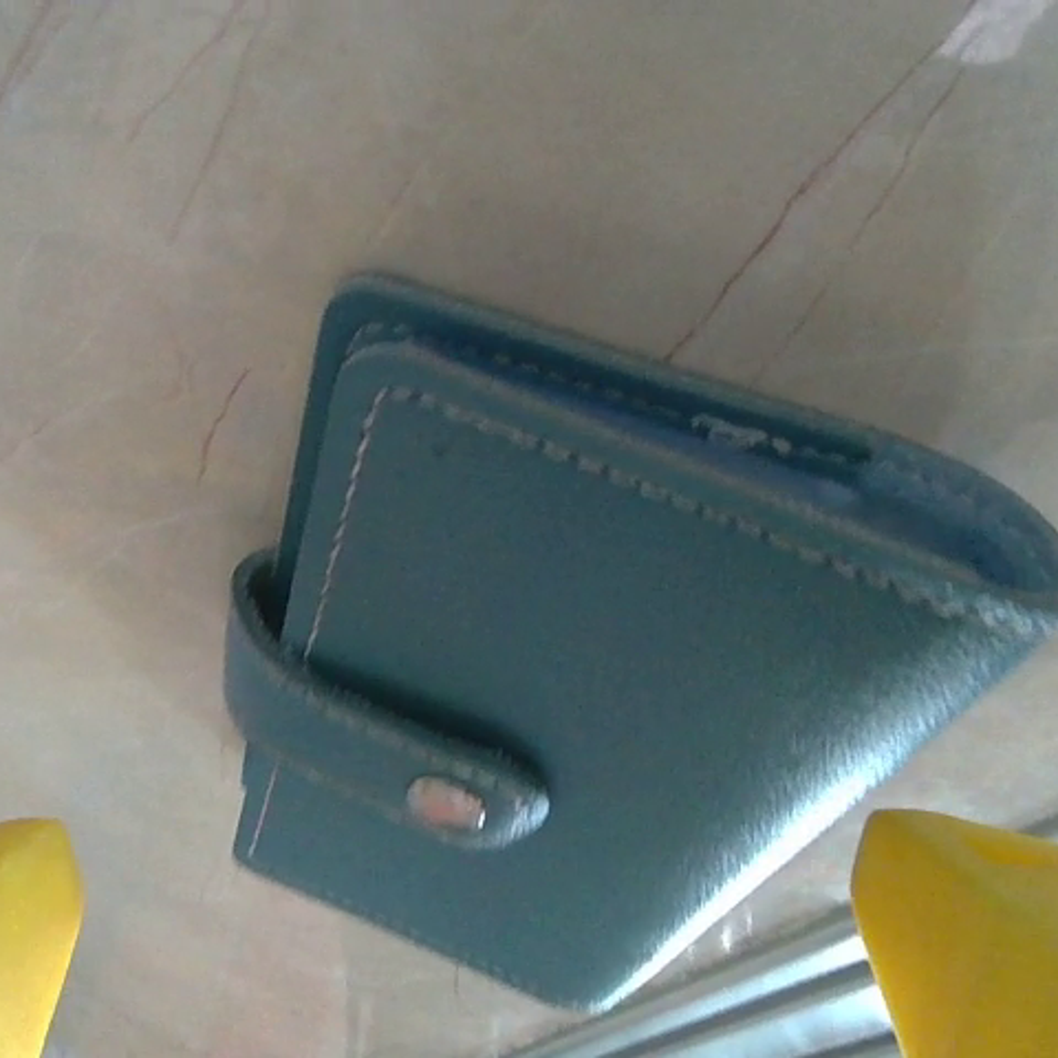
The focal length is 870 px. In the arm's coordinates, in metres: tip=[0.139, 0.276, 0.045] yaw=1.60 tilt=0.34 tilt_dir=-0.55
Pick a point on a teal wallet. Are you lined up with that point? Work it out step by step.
Teal wallet: at (598, 618)
Where the gripper would land: (479, 766)
Offset right in the image ~ 0.011 m
Offset up in the image ~ 0.023 m
Image right, in the arm's axes = (cos(yaw), sin(yaw)) = (cos(1.60), sin(1.60)) = (-0.029, 1.000)
Image up, in the arm's axes = (-sin(yaw), cos(yaw)) = (-1.000, -0.029)
Move = offset right * image right + offset up * image up = 0.011 * (-0.029, 1.000) + 0.023 * (-1.000, -0.029) = (-0.023, 0.010) m
New position = tip + move = (0.139, 0.276) + (-0.023, 0.010) = (0.116, 0.286) m
Distance to move = sqrt((-0.023)**2 + 0.010**2) = 0.025 m
Lined up (within 0.02 m)? 0.025 >= 0.02, so no
